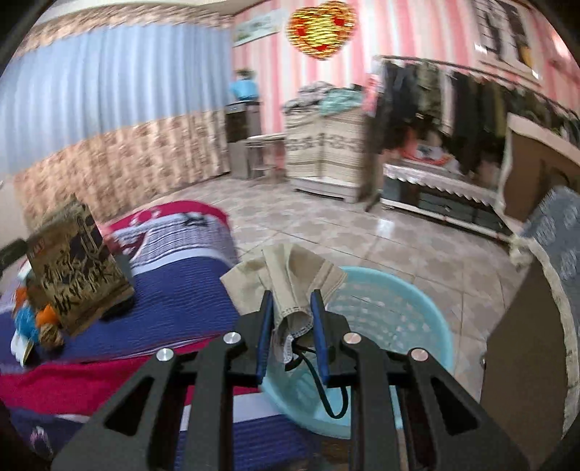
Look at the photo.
Operator: Does point 162,312 or point 343,235 sit farther from the camera?
Robot: Point 343,235.
Operator: Does point 114,265 or point 244,59 sit farther from the camera?
Robot: Point 244,59.
Operator: Depth of point 436,119 from the viewer? [metres]
Robot: 1.21 metres.
